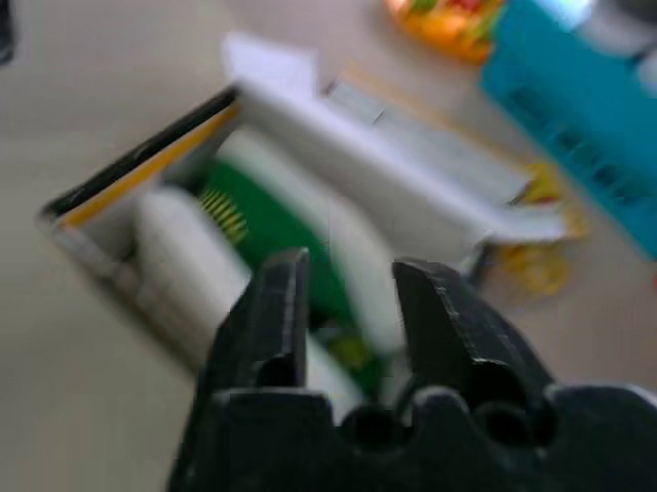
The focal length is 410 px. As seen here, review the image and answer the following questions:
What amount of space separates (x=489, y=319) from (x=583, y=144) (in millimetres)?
350

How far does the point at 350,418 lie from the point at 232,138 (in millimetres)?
191

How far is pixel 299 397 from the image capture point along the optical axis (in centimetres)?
6.2

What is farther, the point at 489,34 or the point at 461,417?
the point at 489,34

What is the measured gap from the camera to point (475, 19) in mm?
425

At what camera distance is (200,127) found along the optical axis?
22.0 cm

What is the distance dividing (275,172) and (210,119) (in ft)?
0.16

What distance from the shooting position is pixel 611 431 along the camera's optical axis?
0.06m

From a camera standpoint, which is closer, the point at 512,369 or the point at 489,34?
the point at 512,369

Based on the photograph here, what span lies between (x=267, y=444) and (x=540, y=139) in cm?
40.5

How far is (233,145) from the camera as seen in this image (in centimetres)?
22.1

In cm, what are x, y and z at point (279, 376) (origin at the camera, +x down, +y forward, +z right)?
(2.2, 6.8, -0.7)

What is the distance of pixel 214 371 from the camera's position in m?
0.07

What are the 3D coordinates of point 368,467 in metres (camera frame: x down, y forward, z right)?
(0.029, 0.052, 0.006)

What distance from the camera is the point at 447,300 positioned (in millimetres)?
75

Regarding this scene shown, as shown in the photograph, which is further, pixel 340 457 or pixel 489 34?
pixel 489 34

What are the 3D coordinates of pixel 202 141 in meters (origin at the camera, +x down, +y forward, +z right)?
(-0.057, 0.224, -0.067)

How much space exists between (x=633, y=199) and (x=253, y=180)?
1.015ft

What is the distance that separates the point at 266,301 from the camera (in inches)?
2.91

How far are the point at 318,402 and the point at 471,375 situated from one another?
25mm

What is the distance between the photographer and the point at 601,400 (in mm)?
59
